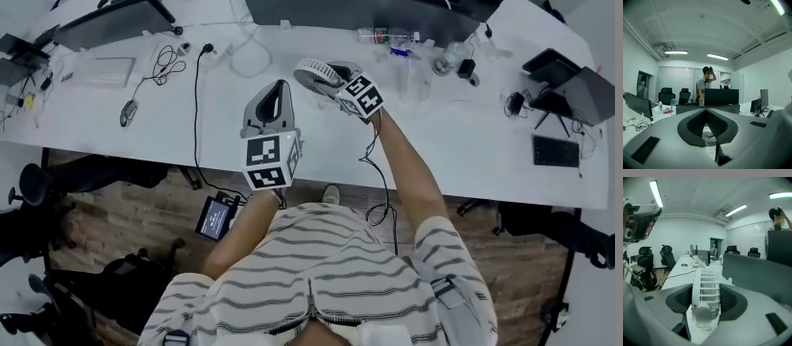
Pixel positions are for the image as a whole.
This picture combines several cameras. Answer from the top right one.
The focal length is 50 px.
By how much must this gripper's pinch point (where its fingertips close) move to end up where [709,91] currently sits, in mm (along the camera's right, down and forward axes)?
(24, 37, 572)

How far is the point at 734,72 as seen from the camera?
291.3 centimetres

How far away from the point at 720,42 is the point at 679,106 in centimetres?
305.2

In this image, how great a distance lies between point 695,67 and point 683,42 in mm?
1624

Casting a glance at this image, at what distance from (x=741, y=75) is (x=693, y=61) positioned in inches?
115.92

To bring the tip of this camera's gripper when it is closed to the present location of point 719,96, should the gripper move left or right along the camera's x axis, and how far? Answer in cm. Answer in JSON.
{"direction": "right", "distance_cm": 18.1}

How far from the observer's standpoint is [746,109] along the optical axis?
0.860 metres

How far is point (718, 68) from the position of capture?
3098 mm

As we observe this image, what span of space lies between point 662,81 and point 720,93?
3.179 metres

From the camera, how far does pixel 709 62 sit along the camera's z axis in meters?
2.992

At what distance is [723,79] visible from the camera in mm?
3238

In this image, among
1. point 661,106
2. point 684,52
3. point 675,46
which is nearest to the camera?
point 661,106

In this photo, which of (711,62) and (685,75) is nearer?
(685,75)

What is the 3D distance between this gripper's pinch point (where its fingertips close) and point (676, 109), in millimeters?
481

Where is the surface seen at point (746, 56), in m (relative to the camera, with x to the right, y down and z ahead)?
(2.472, -1.769, 2.427)

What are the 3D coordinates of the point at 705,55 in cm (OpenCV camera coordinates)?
(-12.3, -189.7, 294.3)

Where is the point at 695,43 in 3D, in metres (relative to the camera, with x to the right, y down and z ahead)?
(-0.657, -2.282, 2.229)

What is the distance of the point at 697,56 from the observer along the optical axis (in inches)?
110.66

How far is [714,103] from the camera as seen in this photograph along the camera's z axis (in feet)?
2.253

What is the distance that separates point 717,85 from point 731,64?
193.1cm

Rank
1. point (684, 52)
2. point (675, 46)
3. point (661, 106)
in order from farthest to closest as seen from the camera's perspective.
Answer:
point (675, 46) > point (684, 52) > point (661, 106)

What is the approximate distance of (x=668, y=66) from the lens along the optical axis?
7.691 feet

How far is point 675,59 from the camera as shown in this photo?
8.162 feet

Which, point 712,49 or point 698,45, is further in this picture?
point 712,49

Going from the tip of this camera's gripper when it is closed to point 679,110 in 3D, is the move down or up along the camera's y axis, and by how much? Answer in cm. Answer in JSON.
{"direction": "down", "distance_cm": 21.2}

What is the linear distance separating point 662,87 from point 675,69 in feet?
4.268

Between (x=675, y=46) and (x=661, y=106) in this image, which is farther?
(x=675, y=46)
